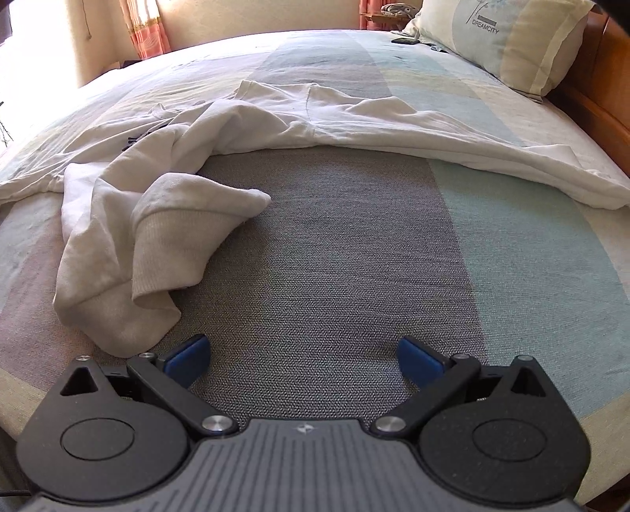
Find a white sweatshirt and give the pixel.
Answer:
(354, 118)

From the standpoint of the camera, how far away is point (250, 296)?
170 millimetres

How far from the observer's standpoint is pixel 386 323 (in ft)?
0.508

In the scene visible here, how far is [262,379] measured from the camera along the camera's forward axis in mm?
140

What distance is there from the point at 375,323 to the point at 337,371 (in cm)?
3.4

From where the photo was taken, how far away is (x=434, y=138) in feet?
0.741

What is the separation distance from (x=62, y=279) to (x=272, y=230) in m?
0.140

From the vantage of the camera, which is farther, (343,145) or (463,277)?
(343,145)

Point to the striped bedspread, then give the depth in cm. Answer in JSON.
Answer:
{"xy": [335, 256], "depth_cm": 18.4}

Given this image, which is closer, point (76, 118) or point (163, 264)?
point (163, 264)

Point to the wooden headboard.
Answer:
[603,90]

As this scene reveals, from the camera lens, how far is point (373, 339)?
0.150 metres

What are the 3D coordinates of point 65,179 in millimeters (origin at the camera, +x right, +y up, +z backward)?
(-291, 112, -254)

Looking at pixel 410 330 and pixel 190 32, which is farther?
pixel 190 32

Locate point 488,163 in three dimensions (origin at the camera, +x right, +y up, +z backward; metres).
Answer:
(0.172, 0.101, -0.222)

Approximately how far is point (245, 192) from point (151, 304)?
8.8 cm

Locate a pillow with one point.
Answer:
(512, 39)

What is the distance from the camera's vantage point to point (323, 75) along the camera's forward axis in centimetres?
42.0

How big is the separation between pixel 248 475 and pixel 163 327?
0.135 metres

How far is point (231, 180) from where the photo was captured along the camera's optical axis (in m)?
0.238

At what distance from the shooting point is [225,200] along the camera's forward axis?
16.7 cm
